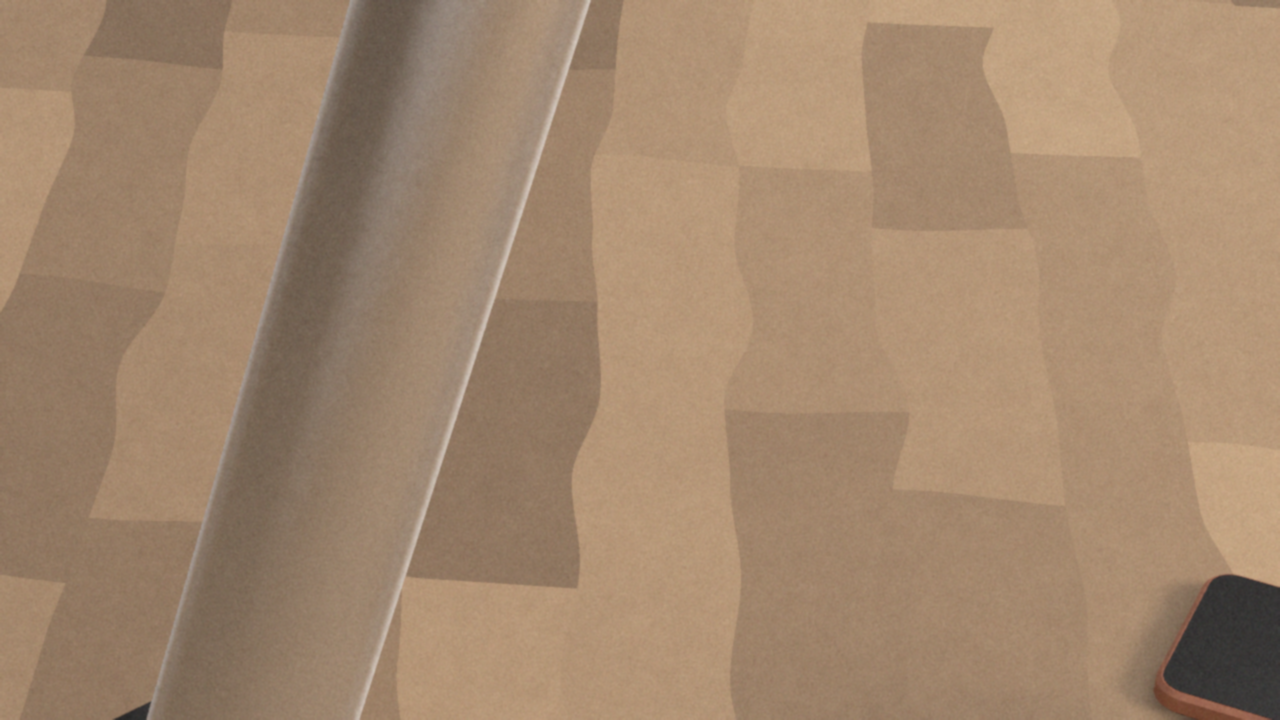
Input: Which one is more in the foreground, point column 1233, row 678 or point column 187, row 664?
Output: Point column 187, row 664
Input: From this vantage point, how far off is point column 1250, row 656 (inches)?
Output: 41in
Input: Tell me how far into the scene point column 1218, row 576 sits, measured from the camera. (in inches)
Output: 43in
Input: What's the z-distance of point column 1182, row 668 from the camera (inches)?
Output: 41in
Input: Report the point-to-point distance between point column 1162, row 304 and point column 1218, row 576. (in inches)
Output: 7in
Input: Could you estimate how far point column 373, row 711 is from the camera (inches)?
Output: 40in
Input: Depth estimate for point column 1162, row 304, please. (in inches)
Output: 49in
Input: How far is point column 187, row 664 away from point column 1182, row 668 (inches)?
Output: 16in
